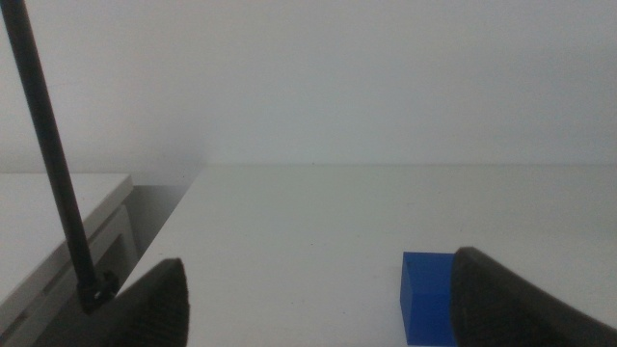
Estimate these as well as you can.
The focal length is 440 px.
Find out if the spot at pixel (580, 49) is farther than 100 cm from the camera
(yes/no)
no

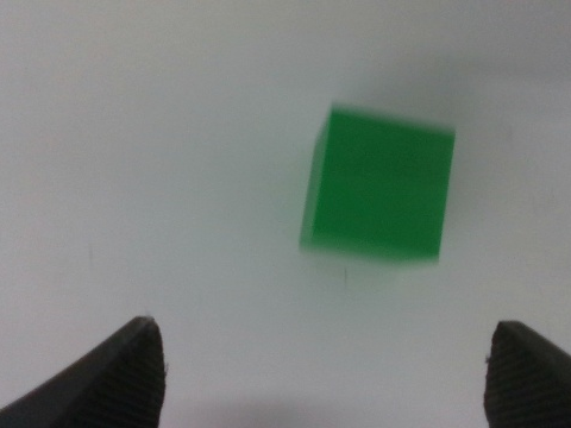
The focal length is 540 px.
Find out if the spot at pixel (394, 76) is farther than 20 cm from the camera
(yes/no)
yes

